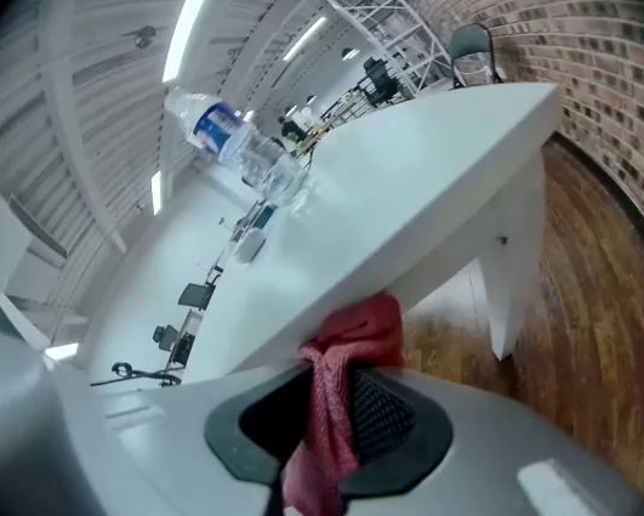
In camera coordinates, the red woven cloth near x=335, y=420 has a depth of 0.08 metres.
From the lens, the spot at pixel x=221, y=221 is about 4.00 metres away.
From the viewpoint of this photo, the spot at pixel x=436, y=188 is 0.07 metres away.
